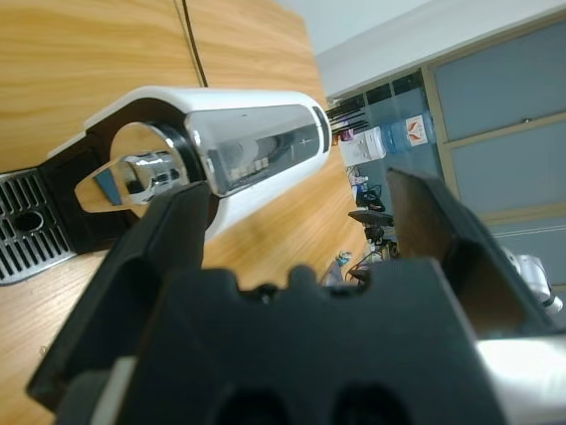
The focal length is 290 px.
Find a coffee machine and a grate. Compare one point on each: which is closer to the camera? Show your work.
Coffee machine: pixel (251, 143), depth: about 19.4 cm
Grate: pixel (15, 233), depth: about 22.8 cm
Comparison: 19.4 < 22.8
Answer: coffee machine
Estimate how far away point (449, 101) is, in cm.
225.0
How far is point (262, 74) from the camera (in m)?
0.658
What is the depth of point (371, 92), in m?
2.435
